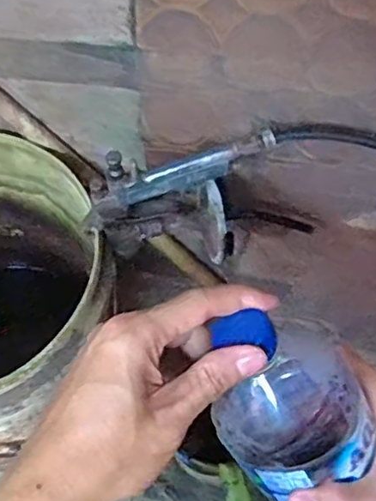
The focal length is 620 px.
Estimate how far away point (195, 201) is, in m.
0.551
